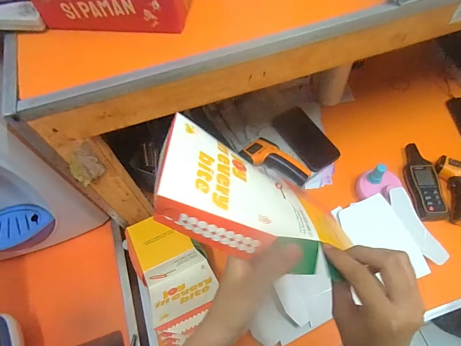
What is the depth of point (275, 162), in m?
0.635
